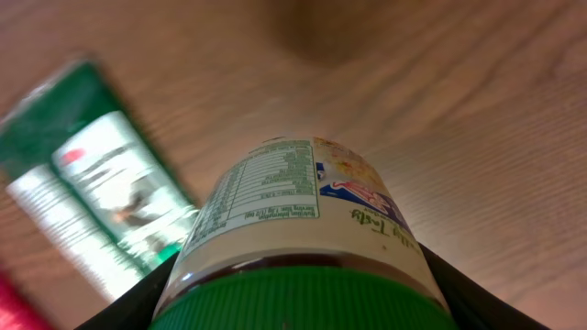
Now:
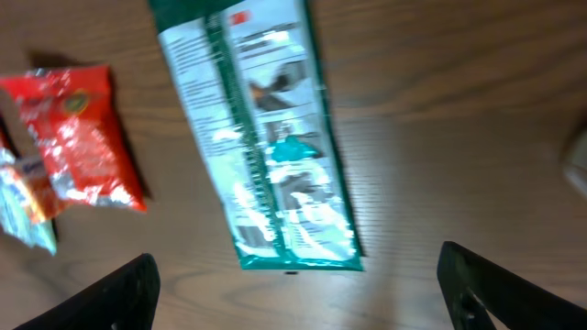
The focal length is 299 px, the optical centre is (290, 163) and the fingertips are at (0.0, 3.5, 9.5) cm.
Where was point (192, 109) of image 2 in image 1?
[66, 248]
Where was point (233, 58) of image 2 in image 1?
[80, 193]
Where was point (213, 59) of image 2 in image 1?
[64, 199]
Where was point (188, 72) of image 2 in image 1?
[48, 216]
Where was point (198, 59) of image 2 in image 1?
[50, 202]
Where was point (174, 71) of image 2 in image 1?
[35, 217]
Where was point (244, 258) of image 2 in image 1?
out of view
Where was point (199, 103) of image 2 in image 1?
[70, 241]
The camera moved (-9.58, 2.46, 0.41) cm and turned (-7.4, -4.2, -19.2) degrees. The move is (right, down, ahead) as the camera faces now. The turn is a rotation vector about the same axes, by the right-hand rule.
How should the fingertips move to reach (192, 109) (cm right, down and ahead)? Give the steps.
Match in image 1: (66, 248)
Lens distortion: small
Corrected for the turn = (66, 248) rotated by (7.4, 4.2, 19.2) degrees = (92, 136)
Shift in x = 92 − 192 = -100 px
Pixels from centre = 92 − 290 = -198 px
Depth = (focal length × move right − pixels from centre × move ahead) / shift = (299 × (-9.58) − (-198) × 0.41) / (-100) = (-2864.42 − (-81.18)) / (-100) = -2783.24 / (-100) = 27.8 cm
Right of the camera = (x − centre x) × depth / focal length = (192 − 290) × 27.8 / 299 = -9.1 cm
Down from the camera = (y − centre y) × depth / focal length = (109 − 163) × 27.8 / 299 = -5.0 cm
From the fingertips = (right, down, depth) − fingertips = (-9.1, -5.0, 27.8) − (0.0, 3.5, 9.5) = (-9.1, -8.5, 18.3) cm
Between the fingers? no
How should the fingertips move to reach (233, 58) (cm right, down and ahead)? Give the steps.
Match in image 1: (80, 193)
Lens distortion: small
Corrected for the turn = (80, 193) rotated by (7.4, 4.2, 19.2) degrees = (117, 90)
Shift in x = 117 − 233 = -116 px
Pixels from centre = 117 − 290 = -173 px
Depth = (focal length × move right − pixels from centre × move ahead) / shift = (299 × (-9.58) − (-173) × 0.41) / (-116) = (-2864.42 − (-70.93)) / (-116) = -2793.49 / (-116) = 24.1 cm
Right of the camera ≈ -4.7 cm
Down from the camera ≈ -8.6 cm
From the fingertips = (right, down, depth) − fingertips = (-4.7, -8.6, 24.1) − (0.0, 3.5, 9.5) = (-4.7, -12.1, 14.6) cm
Between the fingers? no
